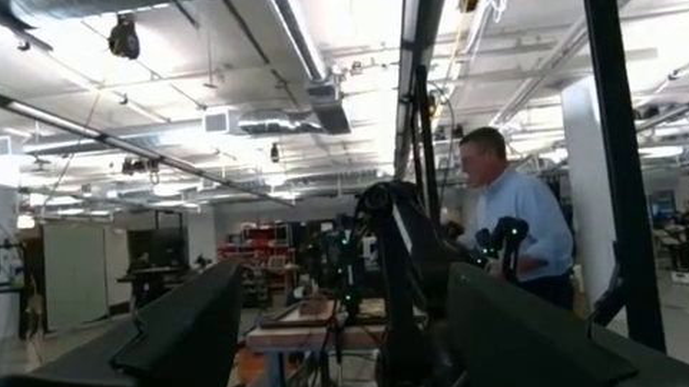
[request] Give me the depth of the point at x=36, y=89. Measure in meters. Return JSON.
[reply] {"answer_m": 3.90}
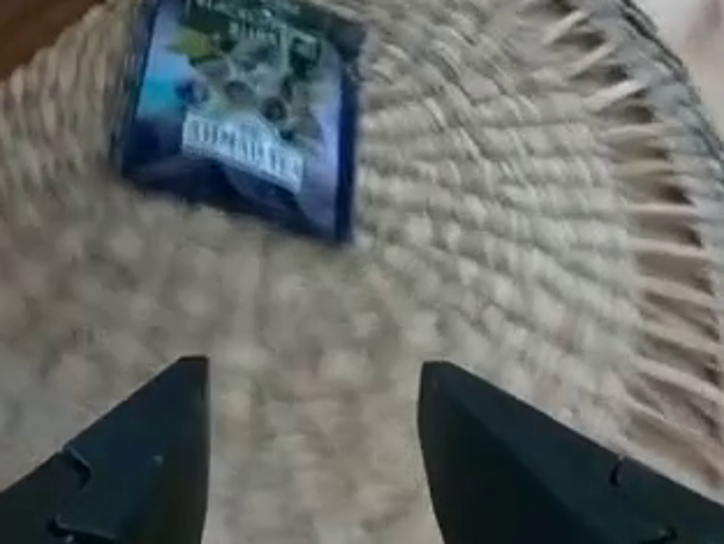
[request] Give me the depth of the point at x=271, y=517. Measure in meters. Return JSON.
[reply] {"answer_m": 0.17}
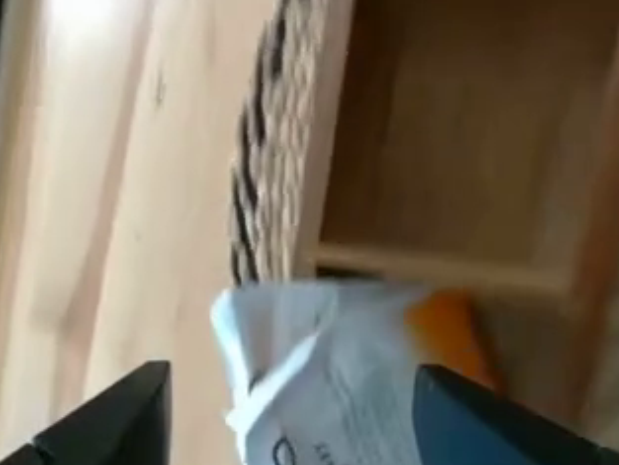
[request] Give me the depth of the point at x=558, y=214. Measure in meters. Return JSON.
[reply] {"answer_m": 0.19}
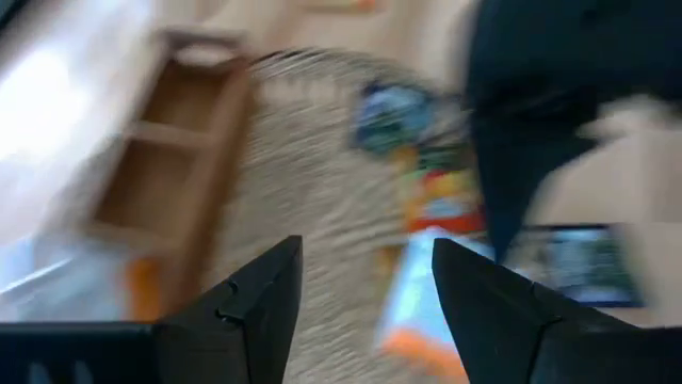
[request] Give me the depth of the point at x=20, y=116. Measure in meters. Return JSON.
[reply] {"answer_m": 0.31}
